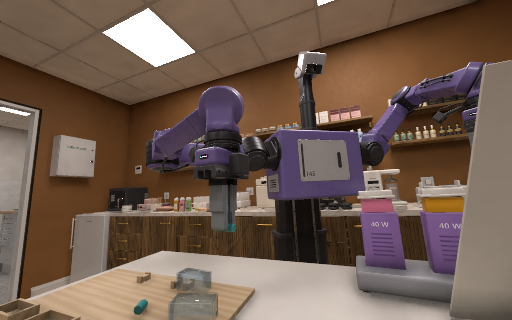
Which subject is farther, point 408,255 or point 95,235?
point 95,235

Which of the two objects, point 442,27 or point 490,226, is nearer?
point 490,226

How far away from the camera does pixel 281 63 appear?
2305 mm

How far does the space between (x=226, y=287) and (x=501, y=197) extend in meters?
0.384

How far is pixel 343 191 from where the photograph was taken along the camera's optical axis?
0.719 m

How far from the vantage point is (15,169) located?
3929mm

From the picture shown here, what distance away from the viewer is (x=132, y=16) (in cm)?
166.0

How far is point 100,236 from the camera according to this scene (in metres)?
2.199

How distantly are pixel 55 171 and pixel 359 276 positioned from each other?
3044mm

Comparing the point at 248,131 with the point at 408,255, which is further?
the point at 248,131

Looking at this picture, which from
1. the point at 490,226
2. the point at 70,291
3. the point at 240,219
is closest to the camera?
the point at 490,226

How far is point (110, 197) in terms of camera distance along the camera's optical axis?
2673mm

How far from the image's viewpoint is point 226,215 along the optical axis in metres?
0.337

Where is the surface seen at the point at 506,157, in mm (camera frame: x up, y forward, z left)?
(2, 179, -221)

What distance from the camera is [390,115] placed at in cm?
82.6

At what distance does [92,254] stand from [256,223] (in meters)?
1.980

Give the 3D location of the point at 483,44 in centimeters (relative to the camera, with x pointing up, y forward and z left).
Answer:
(93.4, 163.3, -183.9)

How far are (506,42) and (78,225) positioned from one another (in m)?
4.454

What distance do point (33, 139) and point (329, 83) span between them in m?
3.194

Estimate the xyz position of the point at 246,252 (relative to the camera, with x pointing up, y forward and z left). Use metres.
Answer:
(-0.723, 1.579, 0.074)

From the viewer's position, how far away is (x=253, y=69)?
96.02 inches

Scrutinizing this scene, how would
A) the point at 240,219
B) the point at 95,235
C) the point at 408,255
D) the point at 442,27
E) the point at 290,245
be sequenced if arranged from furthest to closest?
the point at 95,235, the point at 442,27, the point at 240,219, the point at 408,255, the point at 290,245

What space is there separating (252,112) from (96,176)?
2258 millimetres
